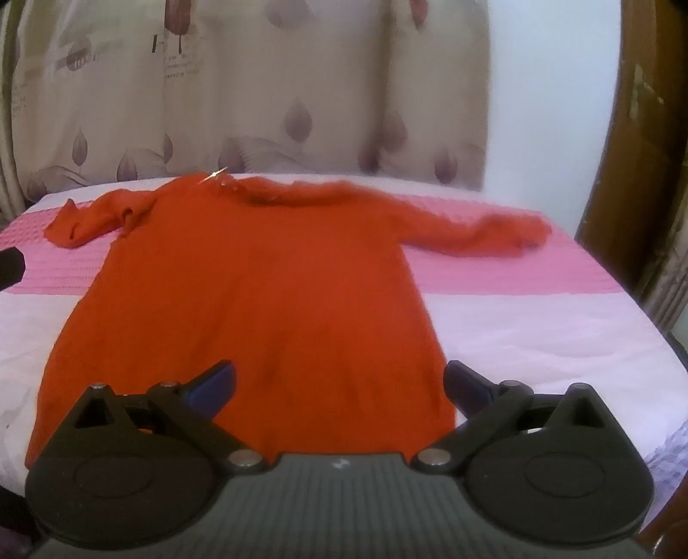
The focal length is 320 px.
depth of point <334, 247>
(Unit: cm)
From the lens, point <334, 247> is about 35.6 centimeters away.
Does the gap between the lens and point <298, 410> exceed 11 centimeters? Reply YES or NO.
YES
Which is at a greater distance from the camera, point <446, 353> or point <354, 436>?
Of the pair point <446, 353> and point <354, 436>, the one farther out is point <446, 353>.
Out of point <515, 411> and point <292, 214>, which is closer in?
Of the two, point <515, 411> and point <292, 214>, the one nearest the camera is point <515, 411>.
